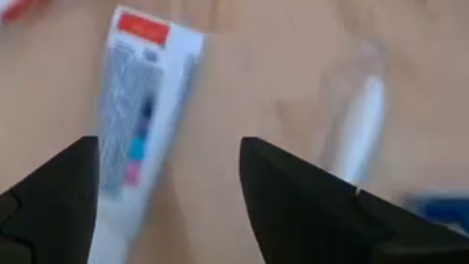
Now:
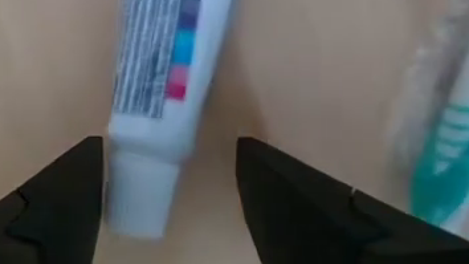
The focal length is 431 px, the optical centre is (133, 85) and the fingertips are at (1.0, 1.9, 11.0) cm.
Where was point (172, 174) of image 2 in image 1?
[123, 248]
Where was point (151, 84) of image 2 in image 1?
[113, 172]
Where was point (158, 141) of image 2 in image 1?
[117, 212]
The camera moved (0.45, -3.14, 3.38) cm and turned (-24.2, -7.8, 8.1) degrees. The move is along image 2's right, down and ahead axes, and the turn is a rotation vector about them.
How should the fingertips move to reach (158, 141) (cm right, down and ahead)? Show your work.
Match in image 1: (117, 212)
Lens distortion: small
Without the rotation = (117, 212) rotated by (24.2, 7.8, -8.1) degrees = (181, 23)
Parallax in y = 23 − 141 = -118 px
Pixels from centre = 23 − 85 = -62 px
Depth = (focal length × move down − pixels from centre × move ahead) / parallax = (431 × (-3.14) − (-62) × 3.38) / (-118) = (-1353.34 − (-209.56)) / (-118) = -1143.78 / (-118) = 9.7 cm
Right of the camera = (x − centre x) × depth / focal length = (158 − 133) × 9.7 / 431 = 0.6 cm
Down from the camera = (y − centre y) × depth / focal length = (141 − 85) × 9.7 / 431 = 1.3 cm
From the fingertips = (right, down, depth) − fingertips = (0.6, 1.3, 9.7) − (1.0, 1.9, 11.0) = (-0.4, -0.6, -1.3) cm
Would closing now pinch that exact spot? maybe
